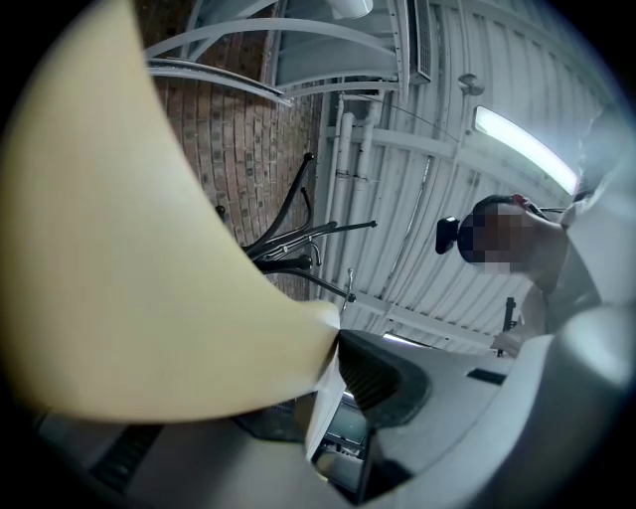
Q: If I'm looking through this camera, how far away is pixel column 414, row 232? (Unit: m)
A: around 1.44m
Q: If I'm looking through this camera, how far away is pixel column 436, row 254? (Unit: m)
A: around 1.42m
Q: If I'm looking through this camera, how far away is pixel column 340, row 178? (Unit: m)
A: around 1.16m
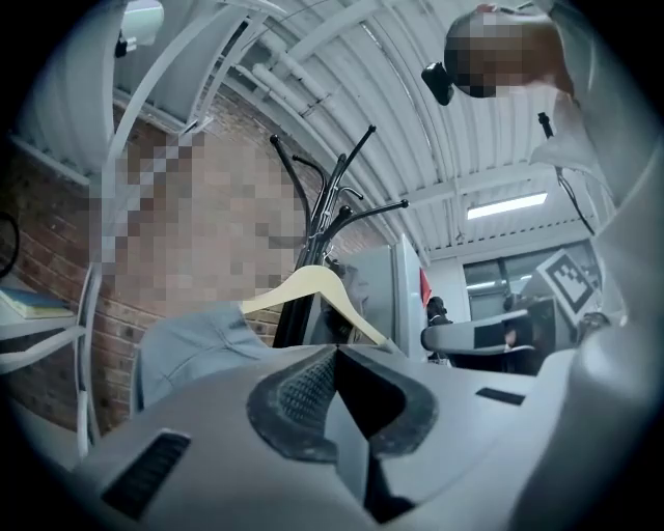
Q: If I'm looking through this camera, how far away is pixel column 397, row 183? (Unit: m)
A: around 1.75m
Q: If I'm looking through this camera, how far away is pixel column 313, row 151? (Unit: m)
A: around 1.21m
Q: If I'm looking through this camera, how far away is pixel column 430, row 162? (Unit: m)
A: around 1.41m
